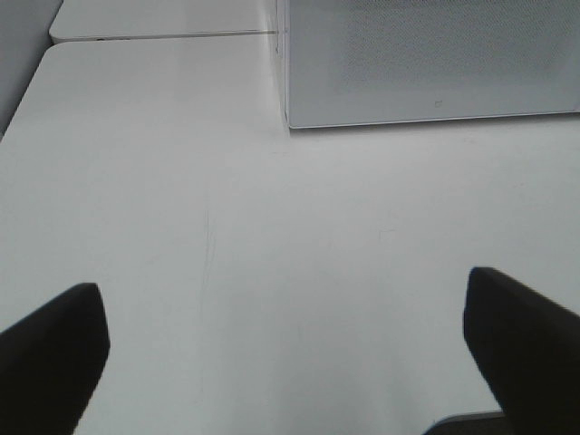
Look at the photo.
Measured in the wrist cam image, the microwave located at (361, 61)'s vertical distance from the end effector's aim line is 4 centimeters up.
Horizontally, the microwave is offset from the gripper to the right.
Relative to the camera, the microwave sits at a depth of 47 centimeters.
